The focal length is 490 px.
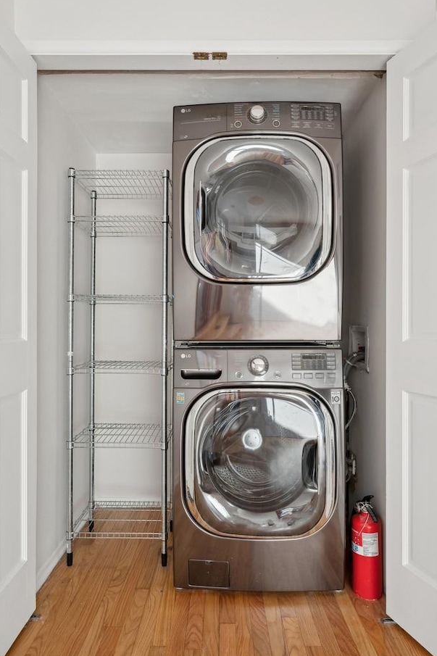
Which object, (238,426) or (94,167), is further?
(94,167)

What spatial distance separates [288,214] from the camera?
1895 millimetres

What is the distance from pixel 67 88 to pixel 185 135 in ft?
1.87

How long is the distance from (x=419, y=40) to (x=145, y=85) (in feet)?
3.40

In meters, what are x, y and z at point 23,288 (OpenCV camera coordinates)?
(-0.66, -0.14, 1.67)

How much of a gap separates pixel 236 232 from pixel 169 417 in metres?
1.32

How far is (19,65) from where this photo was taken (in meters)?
1.62

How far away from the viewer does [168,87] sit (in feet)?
6.61

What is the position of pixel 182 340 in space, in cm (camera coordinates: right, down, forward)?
(-14, 5, 193)

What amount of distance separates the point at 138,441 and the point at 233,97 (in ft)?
5.91

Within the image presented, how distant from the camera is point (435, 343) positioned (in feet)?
5.05

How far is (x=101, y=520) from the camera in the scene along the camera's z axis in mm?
2606

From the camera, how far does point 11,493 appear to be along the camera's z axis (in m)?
1.59

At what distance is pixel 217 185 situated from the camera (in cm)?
191

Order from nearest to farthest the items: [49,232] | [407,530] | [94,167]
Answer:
1. [407,530]
2. [49,232]
3. [94,167]

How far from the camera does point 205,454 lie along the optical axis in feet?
6.27

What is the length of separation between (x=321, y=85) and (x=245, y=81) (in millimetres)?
327

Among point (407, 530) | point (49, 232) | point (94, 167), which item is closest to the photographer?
point (407, 530)

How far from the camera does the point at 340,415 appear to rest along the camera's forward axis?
6.20 ft

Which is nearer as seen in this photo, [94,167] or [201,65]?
[201,65]

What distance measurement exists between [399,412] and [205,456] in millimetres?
739

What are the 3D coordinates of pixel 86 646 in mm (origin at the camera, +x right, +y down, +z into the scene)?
(-433, 1043, 1624)
